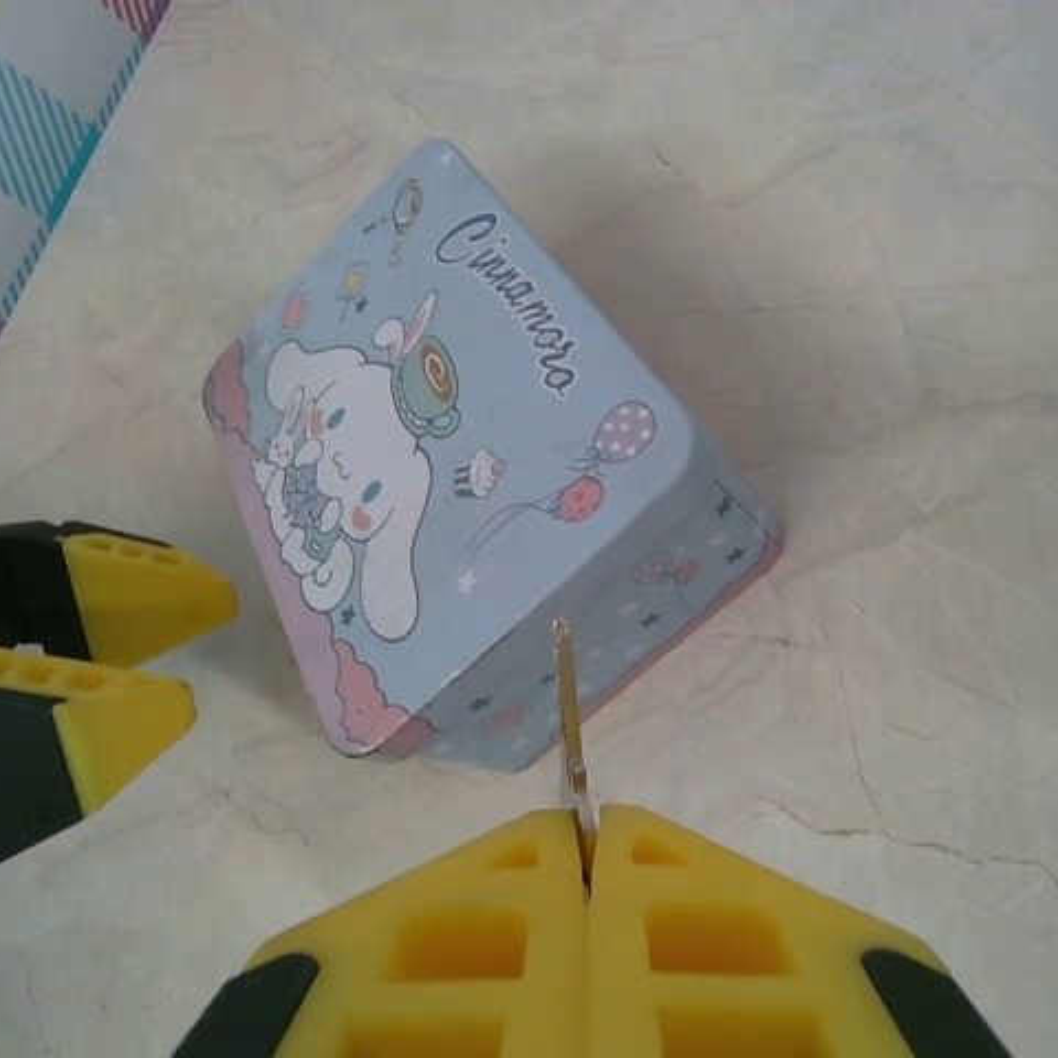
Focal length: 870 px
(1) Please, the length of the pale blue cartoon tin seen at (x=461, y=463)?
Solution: Maybe 18.0 cm.
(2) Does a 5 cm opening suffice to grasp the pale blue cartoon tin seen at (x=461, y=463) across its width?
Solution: no
